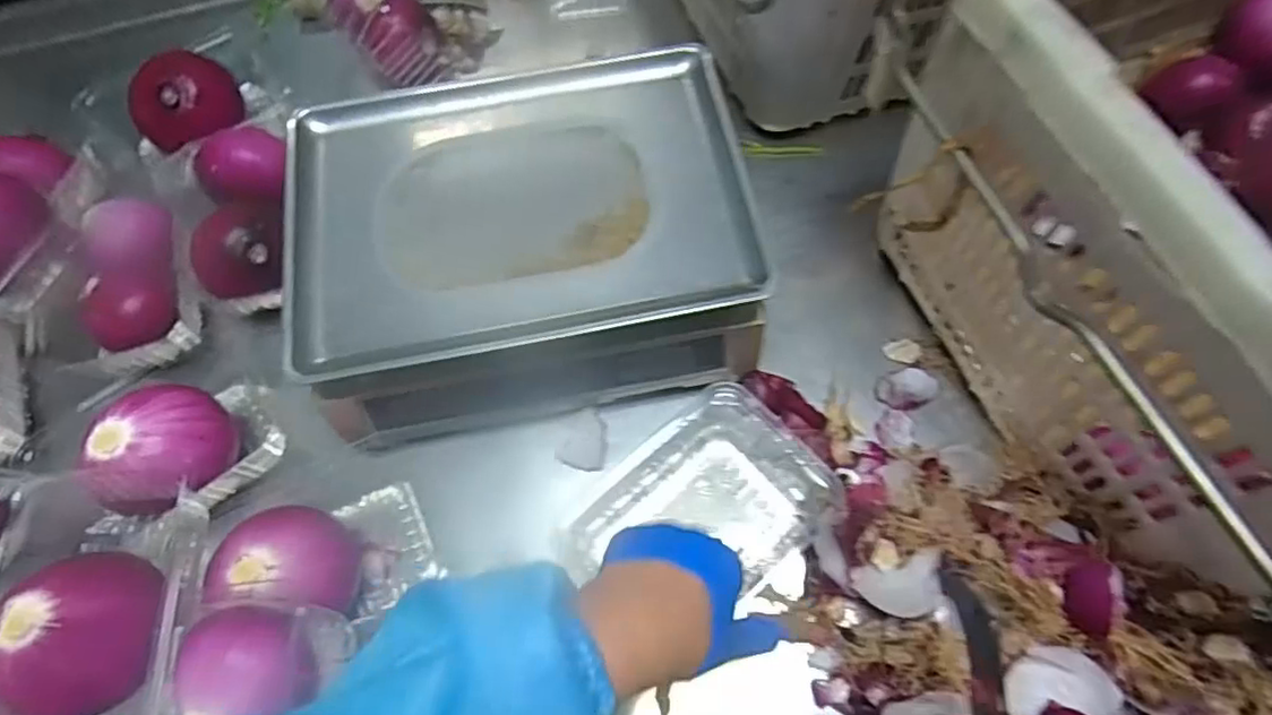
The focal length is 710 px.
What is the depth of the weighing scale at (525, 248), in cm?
57.7
